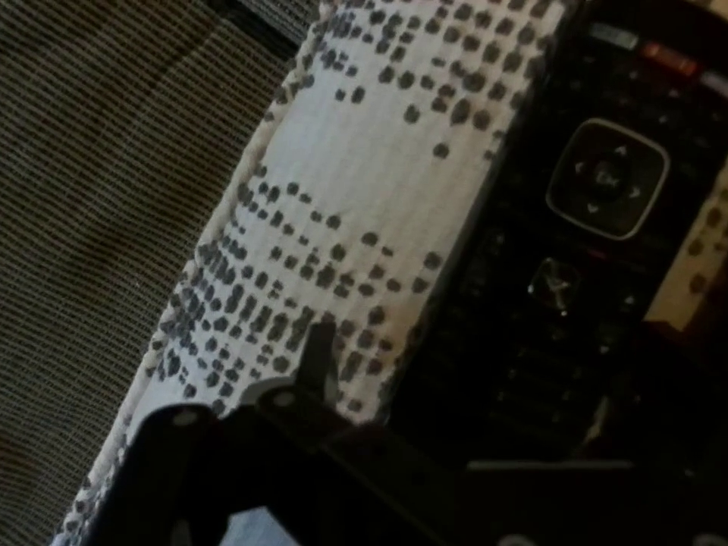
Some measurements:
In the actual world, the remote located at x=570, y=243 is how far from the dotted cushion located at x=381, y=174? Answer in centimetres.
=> 5.8 cm.
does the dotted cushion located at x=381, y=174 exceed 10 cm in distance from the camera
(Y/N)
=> Y.
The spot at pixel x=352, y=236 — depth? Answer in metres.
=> 0.168 m.
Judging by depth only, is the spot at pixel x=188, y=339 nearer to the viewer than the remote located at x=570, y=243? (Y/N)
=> N.
